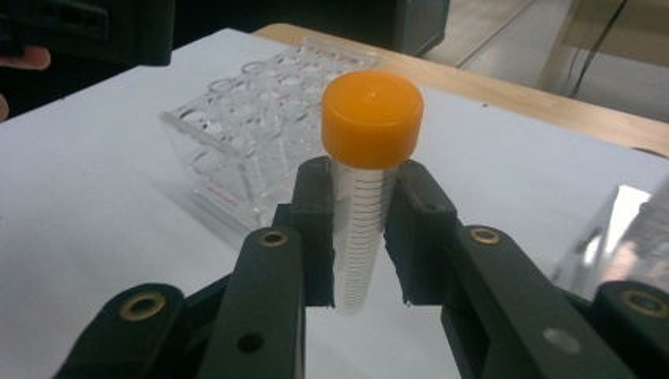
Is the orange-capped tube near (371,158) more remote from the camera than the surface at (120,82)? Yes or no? no
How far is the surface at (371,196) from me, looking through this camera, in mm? 78
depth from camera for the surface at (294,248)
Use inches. 2.7
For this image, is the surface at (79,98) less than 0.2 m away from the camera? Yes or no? no
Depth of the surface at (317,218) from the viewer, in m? 0.077
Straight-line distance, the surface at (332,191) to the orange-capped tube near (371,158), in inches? 0.8
